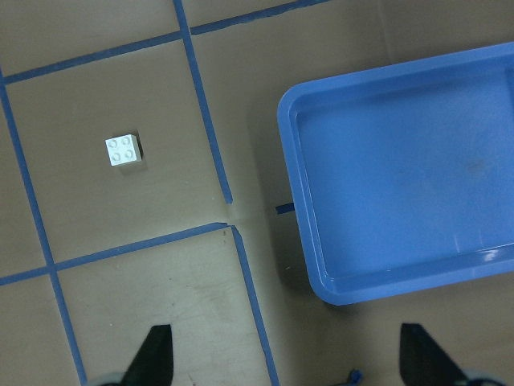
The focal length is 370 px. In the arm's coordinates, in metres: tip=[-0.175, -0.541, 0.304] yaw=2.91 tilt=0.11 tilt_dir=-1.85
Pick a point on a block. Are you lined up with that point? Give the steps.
Block: at (122, 148)
Where the gripper would land: (270, 239)
Gap right in the image ≈ -0.177 m
Gap up in the image ≈ 0.116 m
Image right, in the arm's axes = (cos(yaw), sin(yaw)) = (cos(2.91), sin(2.91)) = (-0.973, 0.230)
Image up, in the arm's axes = (-sin(yaw), cos(yaw)) = (-0.230, -0.973)
Move = gap right × image right + gap up × image up = -0.177 × (-0.973, 0.230) + 0.116 × (-0.230, -0.973) = (0.146, -0.154) m
Goal = tip + move = (-0.175, -0.541) + (0.146, -0.154) = (-0.029, -0.695) m
Length of the move = √(0.146² + (-0.154)²) = 0.212 m
Lined up (within 0.02 m)? 0.212 ≥ 0.02, so no
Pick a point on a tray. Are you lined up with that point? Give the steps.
Tray: at (398, 150)
Where the gripper would land: (270, 239)
Gap right in the image ≈ 0.162 m
Gap up in the image ≈ 0.108 m
Image right, in the arm's axes = (cos(yaw), sin(yaw)) = (cos(2.91), sin(2.91)) = (-0.973, 0.230)
Image up, in the arm's axes = (-sin(yaw), cos(yaw)) = (-0.230, -0.973)
Move = gap right × image right + gap up × image up = 0.162 × (-0.973, 0.230) + 0.108 × (-0.230, -0.973) = (-0.182, -0.068) m
Goal = tip + move = (-0.175, -0.541) + (-0.182, -0.068) = (-0.357, -0.609) m
Length of the move = √((-0.182)² + (-0.068)²) = 0.194 m
Lined up (within 0.02 m)? 0.194 ≥ 0.02, so no
